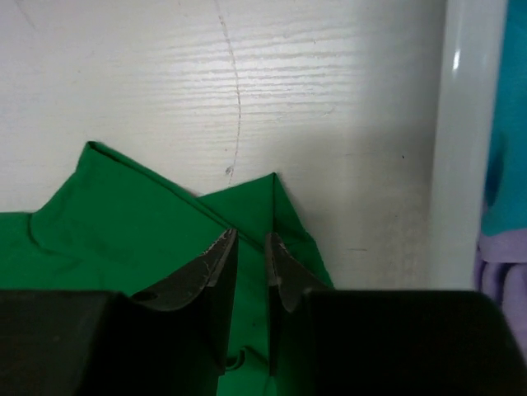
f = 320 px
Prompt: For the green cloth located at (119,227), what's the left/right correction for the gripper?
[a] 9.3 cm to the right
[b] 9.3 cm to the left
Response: b

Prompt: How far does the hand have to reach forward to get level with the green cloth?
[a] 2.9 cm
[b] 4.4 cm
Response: b

